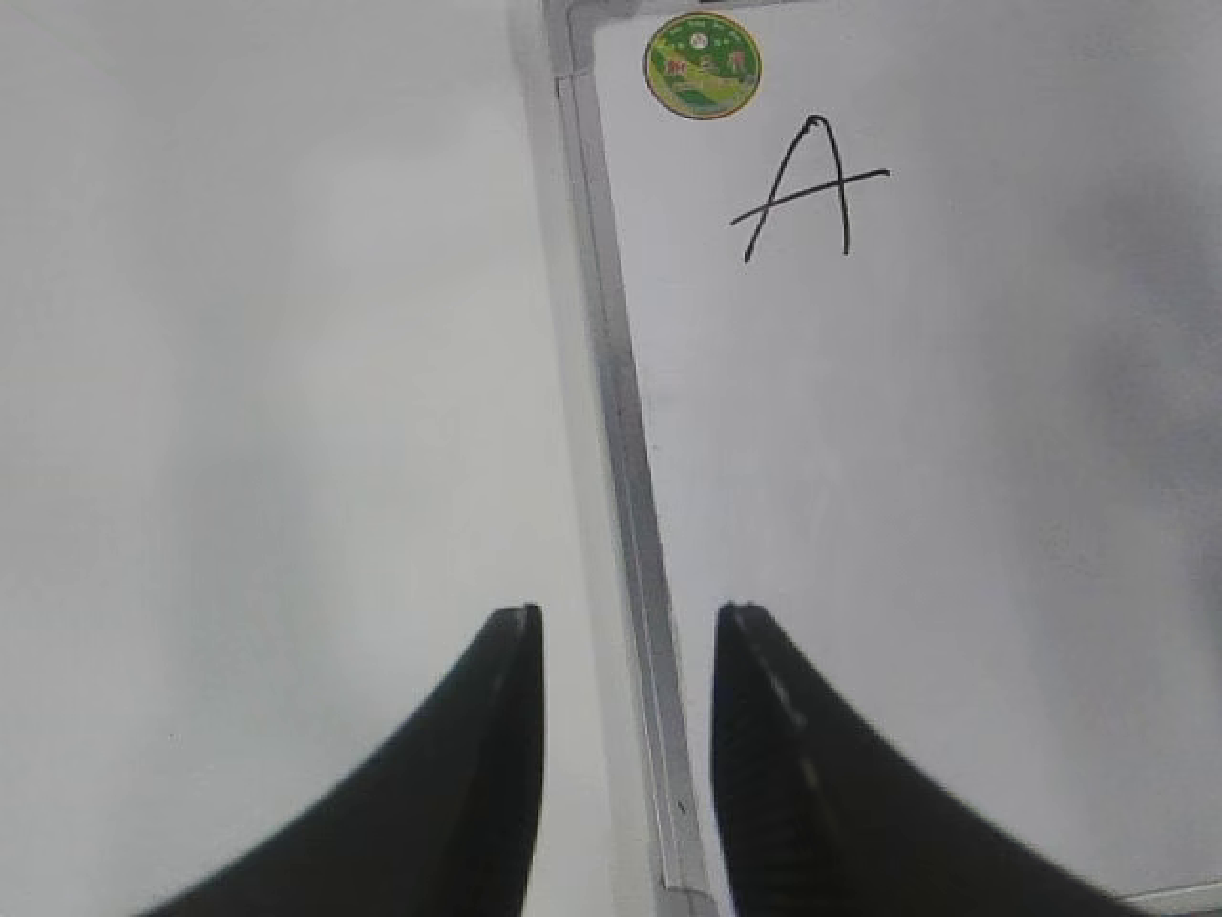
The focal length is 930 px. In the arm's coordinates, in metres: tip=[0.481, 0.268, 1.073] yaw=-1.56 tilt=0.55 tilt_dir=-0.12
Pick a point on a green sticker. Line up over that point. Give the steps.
Green sticker: at (701, 58)
Spot straight below the gripper: (570, 634)
Error right in the image ≈ 0.058 m
Error up in the image ≈ 0.270 m
Image right, in the arm's axes = (cos(yaw), sin(yaw)) = (cos(-1.56), sin(-1.56)) = (0.011, -1.000)
Image up, in the arm's axes = (-sin(yaw), cos(yaw)) = (1.000, 0.011)
Move = error right * image right + error up * image up = 0.058 * (0.011, -1.000) + 0.270 * (1.000, 0.011) = (0.271, -0.055) m
Goal = tip + move = (0.481, 0.268) + (0.271, -0.055) = (0.752, 0.213) m
Length of the move = sqrt(0.271^2 + (-0.055)^2) = 0.277 m
Lined up already (within 0.02 m)? 0.277 >= 0.02, so no
